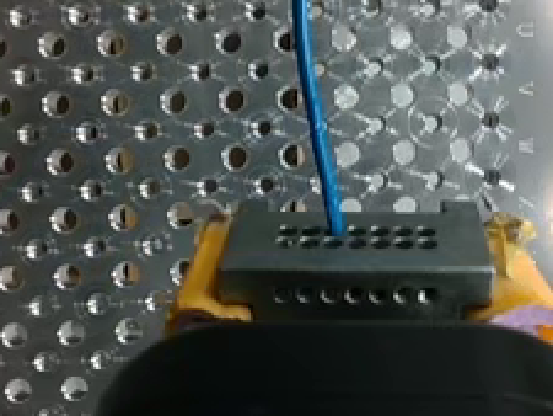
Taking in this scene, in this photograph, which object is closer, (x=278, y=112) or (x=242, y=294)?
(x=242, y=294)

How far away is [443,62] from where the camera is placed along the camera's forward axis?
253 millimetres

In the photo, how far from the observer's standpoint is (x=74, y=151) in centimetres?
26.6

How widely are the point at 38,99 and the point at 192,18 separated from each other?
0.06 metres

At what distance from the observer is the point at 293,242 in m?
0.12

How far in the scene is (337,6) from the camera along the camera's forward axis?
0.25 m

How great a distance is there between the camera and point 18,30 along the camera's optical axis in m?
0.26

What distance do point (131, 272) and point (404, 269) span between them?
0.17 metres

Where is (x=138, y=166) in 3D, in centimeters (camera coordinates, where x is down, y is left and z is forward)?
(-1.5, 4.8, 26.4)

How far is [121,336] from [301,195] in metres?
0.08

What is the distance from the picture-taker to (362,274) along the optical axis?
0.11m

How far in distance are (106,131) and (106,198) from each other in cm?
2.3

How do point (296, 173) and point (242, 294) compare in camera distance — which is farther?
point (296, 173)

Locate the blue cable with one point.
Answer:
(301, 18)

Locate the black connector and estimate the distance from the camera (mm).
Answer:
[350, 254], 115 mm

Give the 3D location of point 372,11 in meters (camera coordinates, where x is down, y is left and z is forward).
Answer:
(-0.068, -0.033, 0.254)

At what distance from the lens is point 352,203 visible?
259 mm

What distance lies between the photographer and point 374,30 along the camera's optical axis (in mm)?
254

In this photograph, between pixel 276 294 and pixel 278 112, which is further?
pixel 278 112
